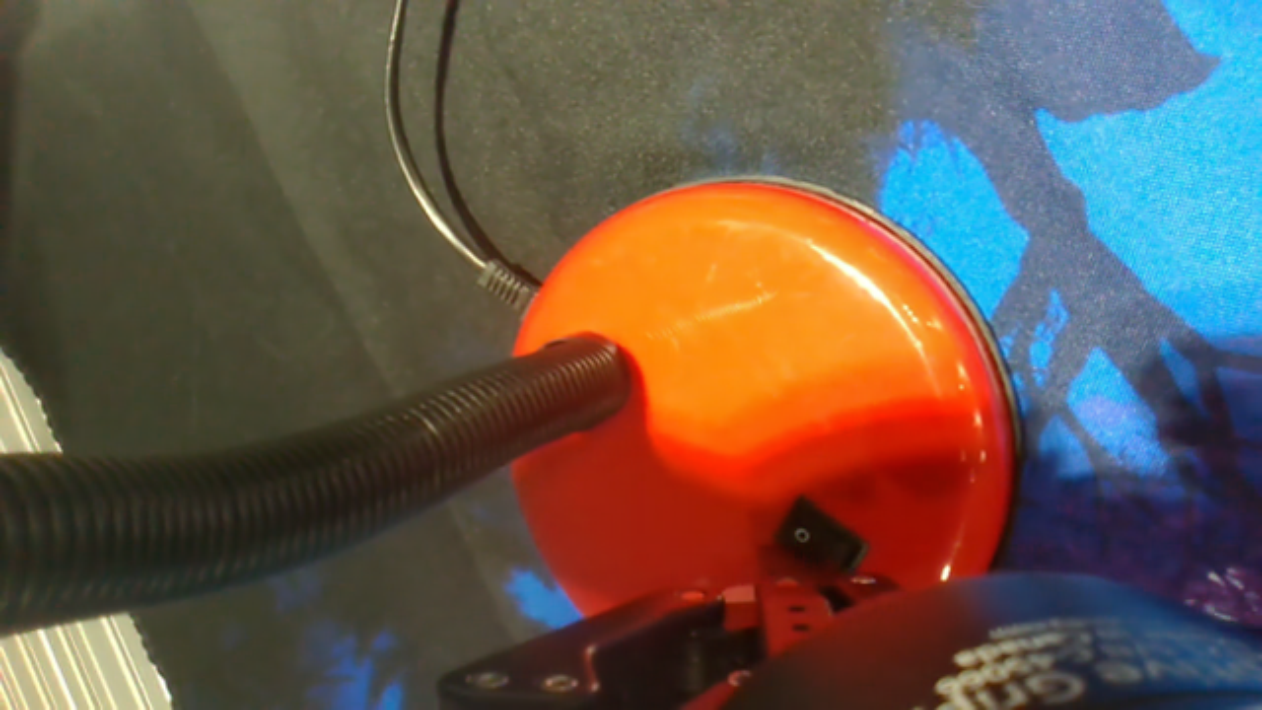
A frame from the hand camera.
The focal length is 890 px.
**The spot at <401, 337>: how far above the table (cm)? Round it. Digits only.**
0

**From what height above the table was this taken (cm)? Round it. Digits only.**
23

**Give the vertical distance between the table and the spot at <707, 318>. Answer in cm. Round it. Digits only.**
2

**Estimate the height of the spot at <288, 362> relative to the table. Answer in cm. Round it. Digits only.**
0

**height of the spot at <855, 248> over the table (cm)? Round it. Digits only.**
2

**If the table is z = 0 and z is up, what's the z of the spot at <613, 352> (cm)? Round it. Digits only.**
3

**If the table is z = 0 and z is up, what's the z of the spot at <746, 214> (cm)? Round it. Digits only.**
2

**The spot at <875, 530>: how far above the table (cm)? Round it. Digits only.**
2

